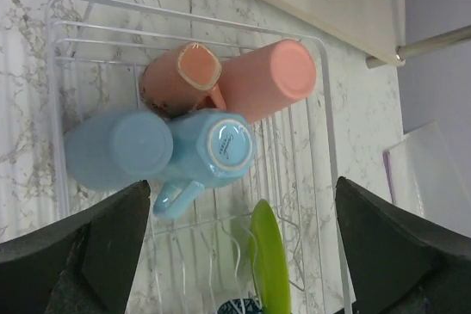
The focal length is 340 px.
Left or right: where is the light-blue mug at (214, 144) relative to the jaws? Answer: left
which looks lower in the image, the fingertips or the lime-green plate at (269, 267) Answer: the lime-green plate at (269, 267)
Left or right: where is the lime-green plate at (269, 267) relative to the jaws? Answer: right
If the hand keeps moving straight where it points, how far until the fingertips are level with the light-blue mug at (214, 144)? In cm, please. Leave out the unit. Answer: 10.6
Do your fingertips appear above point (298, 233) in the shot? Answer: yes
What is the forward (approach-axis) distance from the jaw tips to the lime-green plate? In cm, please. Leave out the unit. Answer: 4.1
